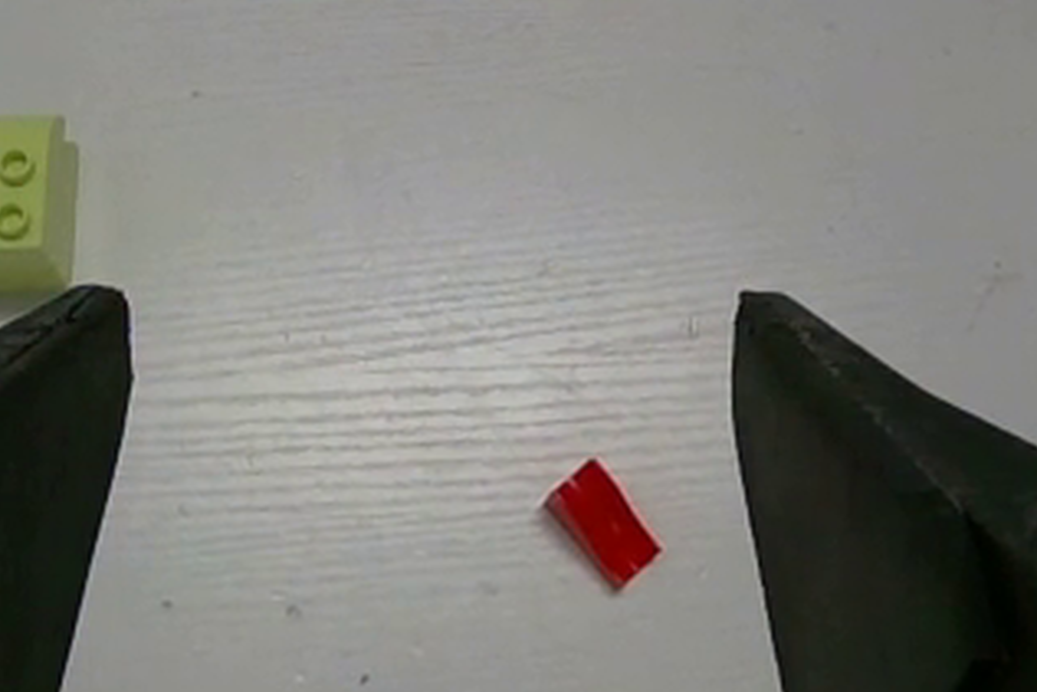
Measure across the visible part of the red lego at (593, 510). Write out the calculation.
Actual size ≈ 3.3 cm
Endpoints: (565, 477), (643, 570)
Apparent size = √((643 − 565)² + (570 − 477)²) = 121 px
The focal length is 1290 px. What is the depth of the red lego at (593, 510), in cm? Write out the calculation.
Distance = focal length × actual size / apparent size = 1290 × 3.3 / 121 = 35.2 cm
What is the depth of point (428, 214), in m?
0.404
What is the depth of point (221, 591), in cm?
35.5
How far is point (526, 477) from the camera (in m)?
0.373
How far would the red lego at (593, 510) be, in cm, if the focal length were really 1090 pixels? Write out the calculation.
Distance = focal length × actual size / apparent size = 1090 × 3.3 / 121 = 29.7 cm
